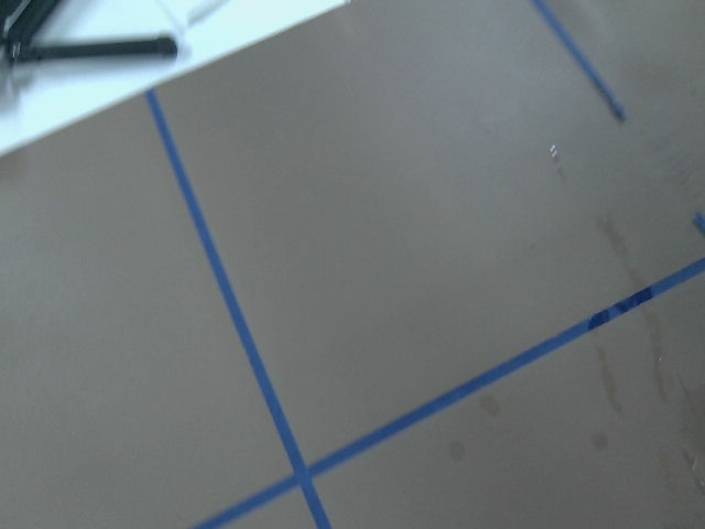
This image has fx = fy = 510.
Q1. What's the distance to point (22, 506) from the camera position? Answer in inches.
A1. roughly 16.0 in

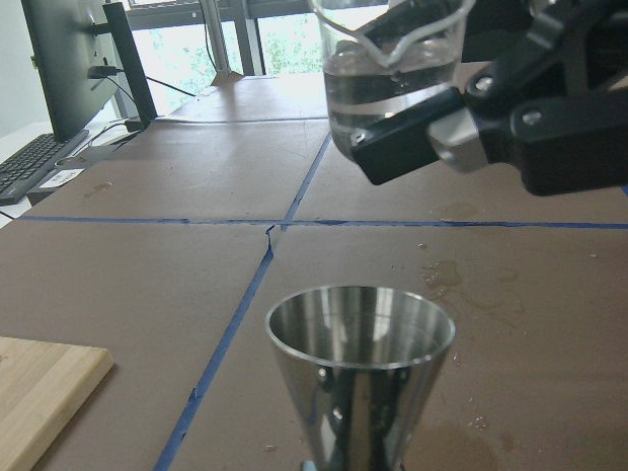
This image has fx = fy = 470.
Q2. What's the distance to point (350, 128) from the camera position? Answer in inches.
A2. roughly 6.1 in

